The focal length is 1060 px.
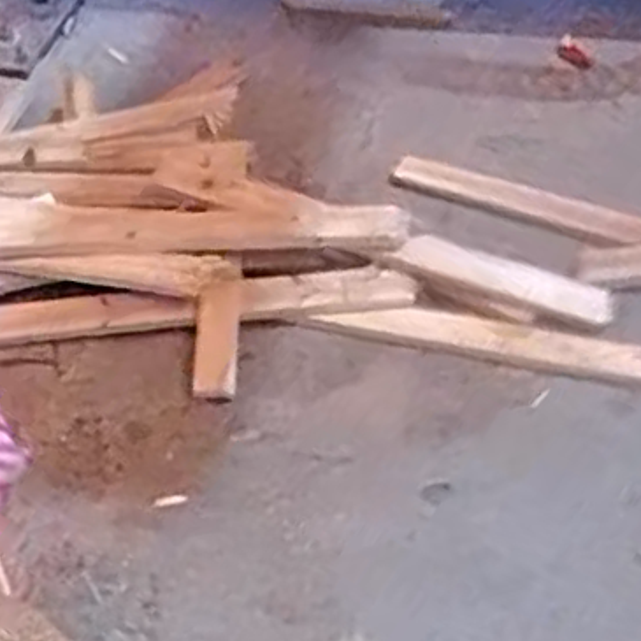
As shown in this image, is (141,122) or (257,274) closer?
(257,274)

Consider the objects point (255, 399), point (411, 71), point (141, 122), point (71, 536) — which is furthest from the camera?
point (411, 71)

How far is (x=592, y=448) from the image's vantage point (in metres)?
0.99

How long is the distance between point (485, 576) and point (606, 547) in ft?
0.36

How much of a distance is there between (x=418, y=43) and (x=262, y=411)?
598mm

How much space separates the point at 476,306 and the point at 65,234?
425 mm

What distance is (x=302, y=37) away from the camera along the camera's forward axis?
1438 millimetres

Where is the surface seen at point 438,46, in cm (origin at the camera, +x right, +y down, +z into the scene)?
(14.6, -34.4, 135.4)

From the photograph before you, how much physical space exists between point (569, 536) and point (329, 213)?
397mm

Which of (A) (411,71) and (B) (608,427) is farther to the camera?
(A) (411,71)

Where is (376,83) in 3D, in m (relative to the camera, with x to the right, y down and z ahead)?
(0.069, -0.300, 1.357)

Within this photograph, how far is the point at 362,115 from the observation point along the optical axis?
1.25 metres

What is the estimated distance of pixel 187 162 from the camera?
112.2 cm

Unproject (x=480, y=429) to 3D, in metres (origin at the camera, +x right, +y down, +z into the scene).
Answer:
(0.147, 0.102, 1.000)

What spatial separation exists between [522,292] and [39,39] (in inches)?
29.67

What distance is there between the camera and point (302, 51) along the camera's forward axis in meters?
1.42

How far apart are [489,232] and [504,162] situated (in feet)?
0.27

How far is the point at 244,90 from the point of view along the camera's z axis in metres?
1.30

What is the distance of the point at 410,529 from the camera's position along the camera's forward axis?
0.93 meters

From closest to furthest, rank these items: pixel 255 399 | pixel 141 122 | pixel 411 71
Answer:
1. pixel 255 399
2. pixel 141 122
3. pixel 411 71

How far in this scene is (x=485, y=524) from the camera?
3.080ft

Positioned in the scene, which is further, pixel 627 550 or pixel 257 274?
pixel 257 274

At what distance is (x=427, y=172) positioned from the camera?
119.6 centimetres
